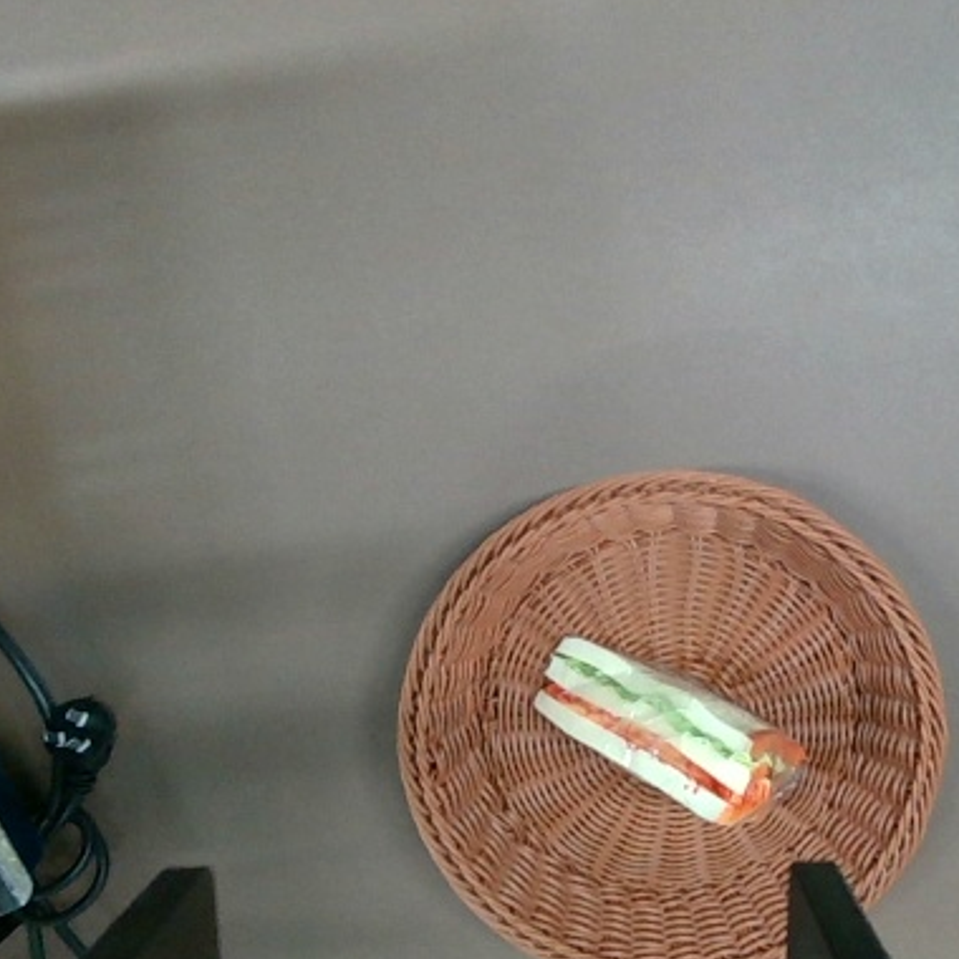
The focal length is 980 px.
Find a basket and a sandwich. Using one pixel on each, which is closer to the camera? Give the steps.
Basket: at (498, 692), depth ~ 56.4 cm
Sandwich: at (675, 730), depth ~ 47.7 cm
Depths: 47.7 < 56.4
Closer: sandwich
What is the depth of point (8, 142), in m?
0.52
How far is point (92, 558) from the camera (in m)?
0.56
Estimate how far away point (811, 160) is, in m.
0.52
